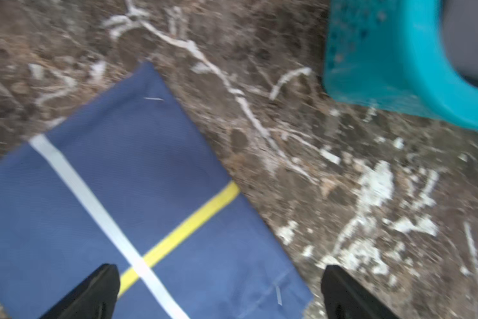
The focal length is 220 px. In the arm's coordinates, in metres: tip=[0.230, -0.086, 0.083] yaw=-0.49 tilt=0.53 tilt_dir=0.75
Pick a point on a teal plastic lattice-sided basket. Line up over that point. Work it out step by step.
Teal plastic lattice-sided basket: at (408, 78)
Spot straight below the gripper: (203, 226)
Offset right in the picture: about 0.066 m
Offset up in the picture: about 0.076 m
Picture right, in the arm's axes = (cos(yaw), sin(yaw)) = (cos(-0.49), sin(-0.49)) = (0.882, -0.471)
Picture up, in the arm's axes = (-sin(yaw), cos(yaw)) = (0.471, 0.882)
Move = offset right * picture right + offset up * picture up = 0.066 * (0.882, -0.471) + 0.076 * (0.471, 0.882) = (0.094, 0.036) m
Goal = tip + move = (0.230, -0.086) + (0.094, 0.036) = (0.324, -0.050) m
Length of the move = sqrt(0.094^2 + 0.036^2) = 0.101 m
Lined up to begin with (within 0.02 m)? 0.101 >= 0.02, so no
